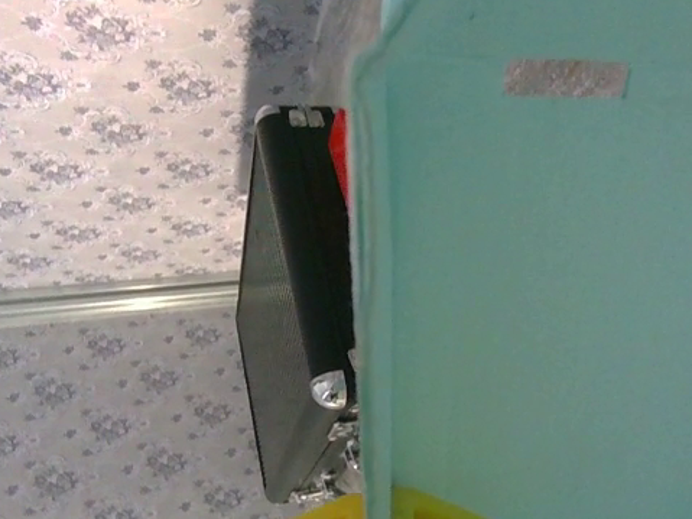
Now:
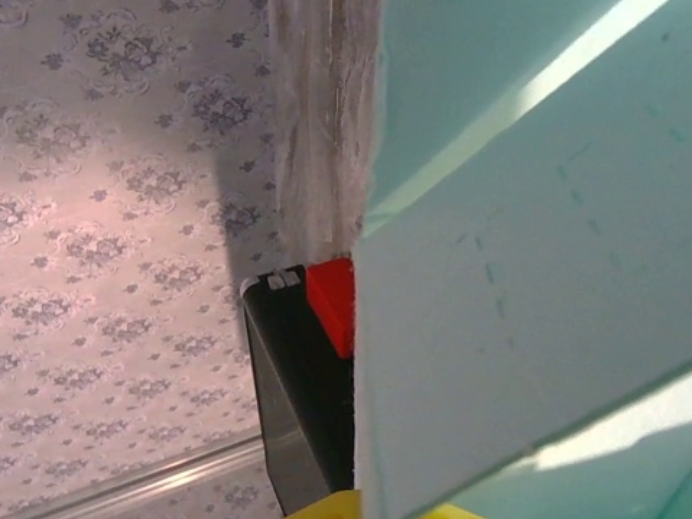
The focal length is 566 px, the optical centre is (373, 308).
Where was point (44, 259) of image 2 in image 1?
[37, 21]
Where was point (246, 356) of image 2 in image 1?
[240, 196]
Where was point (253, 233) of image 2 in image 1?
[280, 61]
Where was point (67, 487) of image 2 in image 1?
[27, 282]
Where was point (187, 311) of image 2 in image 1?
[188, 130]
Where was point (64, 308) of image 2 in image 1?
[53, 87]
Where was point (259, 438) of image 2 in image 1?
[235, 284]
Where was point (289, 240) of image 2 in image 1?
[319, 79]
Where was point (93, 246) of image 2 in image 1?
[97, 22]
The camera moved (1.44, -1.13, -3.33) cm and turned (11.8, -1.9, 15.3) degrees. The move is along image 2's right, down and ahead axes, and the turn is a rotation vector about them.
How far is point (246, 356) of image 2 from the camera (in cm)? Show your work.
Match in image 1: (240, 196)
Lens distortion: small
Without the rotation = (240, 196) rotated by (-11.8, 1.9, -15.3) degrees = (252, 349)
Parallax in y = 349 − 356 = -7 px, too small to triangulate
Estimated depth ≈ 72.7 cm
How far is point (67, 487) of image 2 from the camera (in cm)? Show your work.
Match in image 1: (27, 282)
Lens distortion: small
Without the rotation = (27, 282) rotated by (-11.8, 1.9, -15.3) degrees = (64, 489)
Parallax in x = 64 − 67 = -3 px, too small to triangulate
Estimated depth ≈ 76.8 cm
